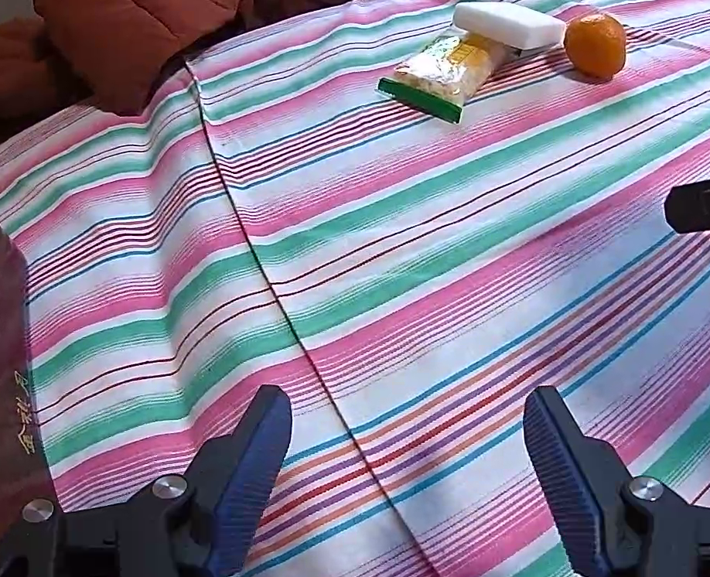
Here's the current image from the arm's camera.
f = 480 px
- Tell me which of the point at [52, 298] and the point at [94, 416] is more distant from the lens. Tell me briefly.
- Probably the point at [52, 298].
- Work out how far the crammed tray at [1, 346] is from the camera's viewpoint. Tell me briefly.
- About 18.3 centimeters.
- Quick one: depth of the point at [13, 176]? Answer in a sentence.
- The depth is 31.2 centimeters.
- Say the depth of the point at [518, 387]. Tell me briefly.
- About 18.1 centimeters from the camera.
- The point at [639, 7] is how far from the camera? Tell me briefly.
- Approximately 36.1 centimeters.
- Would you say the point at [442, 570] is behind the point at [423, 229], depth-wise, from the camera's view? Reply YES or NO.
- NO.
